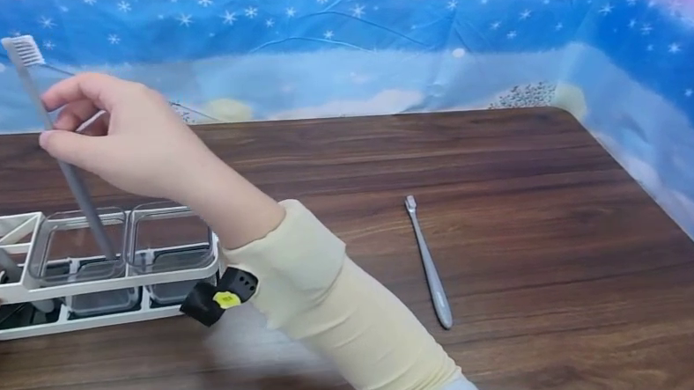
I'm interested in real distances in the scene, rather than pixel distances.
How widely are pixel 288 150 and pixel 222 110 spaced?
123 mm

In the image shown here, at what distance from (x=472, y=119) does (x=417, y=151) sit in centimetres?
15.0

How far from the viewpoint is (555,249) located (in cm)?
58.5

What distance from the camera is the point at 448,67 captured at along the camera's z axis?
0.678 metres

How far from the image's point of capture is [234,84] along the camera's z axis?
608 mm

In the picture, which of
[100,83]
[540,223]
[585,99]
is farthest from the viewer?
[585,99]

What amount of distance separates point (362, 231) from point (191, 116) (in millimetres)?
314

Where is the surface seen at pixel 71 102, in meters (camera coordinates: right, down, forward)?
(-0.177, -0.066, 0.262)

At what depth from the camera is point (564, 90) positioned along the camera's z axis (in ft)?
2.598

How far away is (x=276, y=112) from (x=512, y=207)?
14.39 inches

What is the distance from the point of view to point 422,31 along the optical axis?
2.065ft

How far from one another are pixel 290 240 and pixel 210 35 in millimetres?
401

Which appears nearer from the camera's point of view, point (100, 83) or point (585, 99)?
point (100, 83)

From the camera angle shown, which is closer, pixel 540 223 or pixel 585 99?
pixel 540 223

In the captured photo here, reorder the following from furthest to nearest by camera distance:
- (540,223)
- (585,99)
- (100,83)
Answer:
1. (585,99)
2. (540,223)
3. (100,83)

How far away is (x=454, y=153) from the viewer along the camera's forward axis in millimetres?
678

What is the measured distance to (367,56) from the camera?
63.6 centimetres

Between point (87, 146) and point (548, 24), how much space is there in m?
0.666

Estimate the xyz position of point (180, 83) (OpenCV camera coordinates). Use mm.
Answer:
(-231, -171, 579)

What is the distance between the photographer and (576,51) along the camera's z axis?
0.746 m

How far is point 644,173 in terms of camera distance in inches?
26.97

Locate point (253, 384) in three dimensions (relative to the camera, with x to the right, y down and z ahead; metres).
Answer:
(-0.088, 0.194, 0.420)
